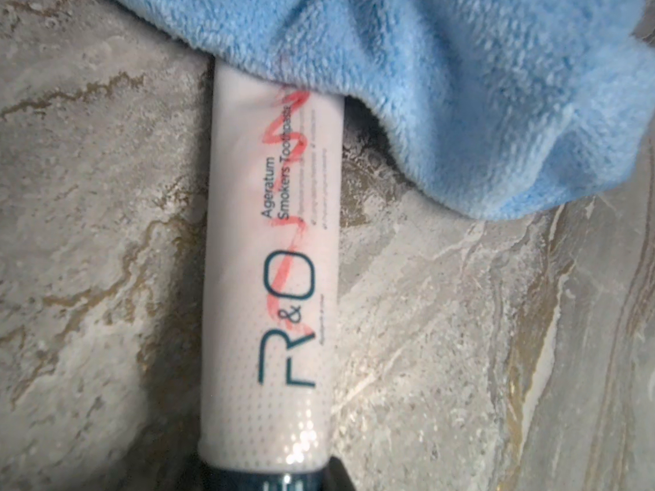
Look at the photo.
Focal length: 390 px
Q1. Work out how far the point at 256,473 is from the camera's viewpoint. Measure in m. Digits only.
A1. 0.076

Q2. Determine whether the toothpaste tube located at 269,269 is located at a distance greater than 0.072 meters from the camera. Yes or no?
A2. Yes

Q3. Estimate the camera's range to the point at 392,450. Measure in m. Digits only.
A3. 0.120

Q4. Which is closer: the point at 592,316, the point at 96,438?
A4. point at 96,438

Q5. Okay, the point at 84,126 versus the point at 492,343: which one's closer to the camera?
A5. point at 84,126

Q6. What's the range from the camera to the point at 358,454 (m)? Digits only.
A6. 0.116

